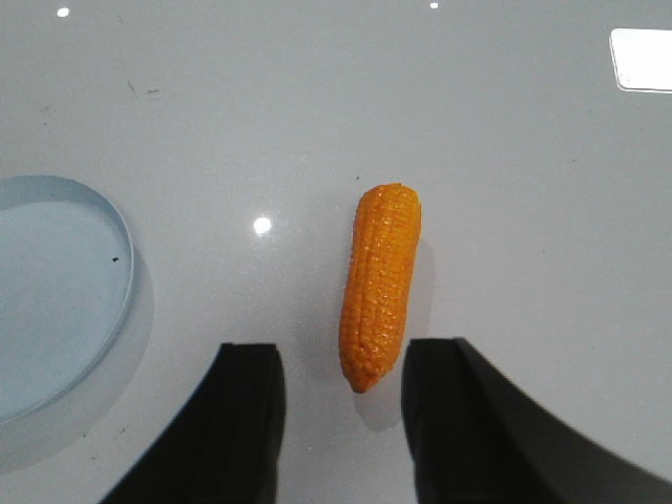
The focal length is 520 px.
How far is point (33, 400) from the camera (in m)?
0.328
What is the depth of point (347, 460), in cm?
30.1
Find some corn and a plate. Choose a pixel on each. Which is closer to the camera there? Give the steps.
Corn: pixel (385, 230), depth: about 32.2 cm
Plate: pixel (66, 246), depth: about 38.2 cm
Compare the depths: 32.2 < 38.2
Closer: corn
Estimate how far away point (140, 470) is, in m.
0.077
